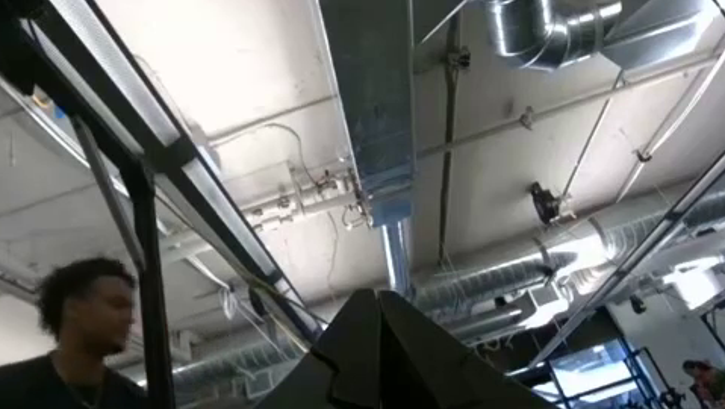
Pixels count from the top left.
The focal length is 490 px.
**Question:** Where in the image can you see the ceiling?
**Answer:** <295, 264>

**Question:** Say how far pixel <321, 132> is from pixel <20, 344>. In meters, please. Use a full sentence.
**Answer:** Measured in 3D, the distance from pixel <321, 132> to pixel <20, 344> is 2.90 m.

**Question:** Could you estimate how far pixel <395, 17> is from the camera? In meters, please. Use a full sentence.
**Answer:** Pixel <395, 17> is at a depth of 1.94 m.

